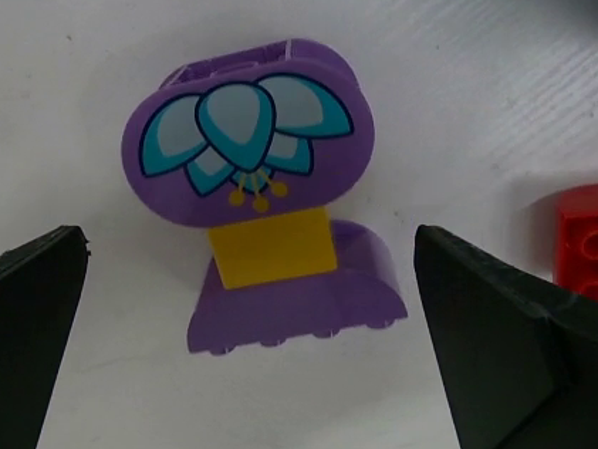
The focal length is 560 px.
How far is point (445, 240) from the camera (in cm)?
12.9
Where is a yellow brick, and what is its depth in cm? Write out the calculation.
Location: (286, 246)
Endpoints: (216, 260), (331, 238)
Span in pixels = √((331 - 216)² + (260 - 238)²) = 117 px
True span ≈ 3.1 cm
Depth = focal length · true span / span in pixels = 560 · 3.1 / 117 = 14.8 cm
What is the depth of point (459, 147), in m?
0.165
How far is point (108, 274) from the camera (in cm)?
18.8
